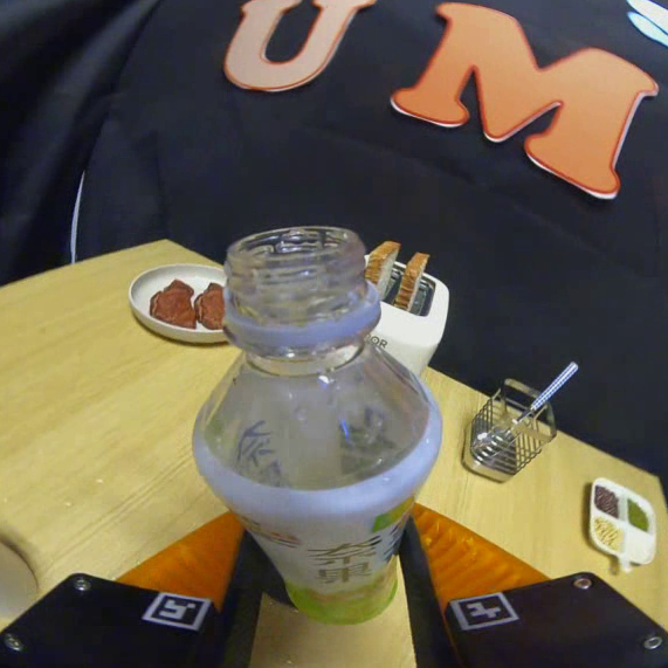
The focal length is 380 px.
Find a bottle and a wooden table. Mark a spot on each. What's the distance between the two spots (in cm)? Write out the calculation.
Bottle: at (316, 431), depth ~ 8.0 cm
Wooden table: at (46, 418), depth ~ 30.3 cm
Offset in the image plane ~ 29.7 cm
Depth offset = 30.3 - 8.0 = 22.3 cm
Distance = sqrt(offset in the image plane**2 + depth offset**2) = sqrt(29.7**2 + 22.3**2) = 37.1 cm
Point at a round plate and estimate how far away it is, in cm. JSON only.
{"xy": [177, 334], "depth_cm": 46.8}
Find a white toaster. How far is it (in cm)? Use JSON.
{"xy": [411, 317], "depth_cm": 34.5}
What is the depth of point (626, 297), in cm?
42.6
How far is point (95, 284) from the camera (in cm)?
55.7
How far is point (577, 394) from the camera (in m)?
0.516
